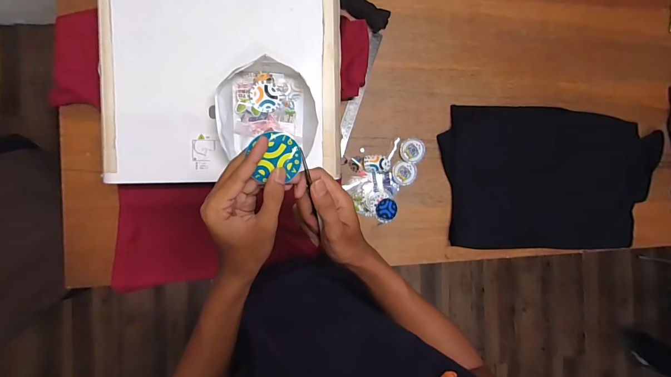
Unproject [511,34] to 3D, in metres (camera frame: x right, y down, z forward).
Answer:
(0.439, -0.385, 0.814)

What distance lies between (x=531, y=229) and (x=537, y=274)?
105.9 cm

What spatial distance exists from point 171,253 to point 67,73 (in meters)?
0.43

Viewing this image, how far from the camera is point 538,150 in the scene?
2.899ft

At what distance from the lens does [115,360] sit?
1.42m

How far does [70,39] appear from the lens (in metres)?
0.68

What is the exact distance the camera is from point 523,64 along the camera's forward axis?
815 millimetres

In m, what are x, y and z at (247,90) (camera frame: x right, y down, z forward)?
(-0.149, -0.167, 0.552)

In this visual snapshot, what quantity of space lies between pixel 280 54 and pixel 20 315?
3.438 feet

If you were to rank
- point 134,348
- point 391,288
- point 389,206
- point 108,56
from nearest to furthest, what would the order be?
1. point 391,288
2. point 108,56
3. point 389,206
4. point 134,348

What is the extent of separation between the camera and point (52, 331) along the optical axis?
1.35m

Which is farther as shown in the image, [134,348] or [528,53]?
[134,348]

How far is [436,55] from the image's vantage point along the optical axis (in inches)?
31.49

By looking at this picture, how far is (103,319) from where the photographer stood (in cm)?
140.2

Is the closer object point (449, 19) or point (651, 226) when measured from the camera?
point (449, 19)

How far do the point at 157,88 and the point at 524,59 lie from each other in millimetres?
833

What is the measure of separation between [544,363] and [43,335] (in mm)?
2360

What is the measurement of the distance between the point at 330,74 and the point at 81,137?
0.55m

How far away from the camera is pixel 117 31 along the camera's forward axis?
0.54 meters

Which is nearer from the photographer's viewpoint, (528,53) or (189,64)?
(189,64)

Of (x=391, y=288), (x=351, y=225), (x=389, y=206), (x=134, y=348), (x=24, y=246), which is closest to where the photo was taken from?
(x=351, y=225)

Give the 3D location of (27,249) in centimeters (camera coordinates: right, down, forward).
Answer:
(-85.8, 17.0, 90.7)

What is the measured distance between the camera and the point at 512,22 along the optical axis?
0.82 m
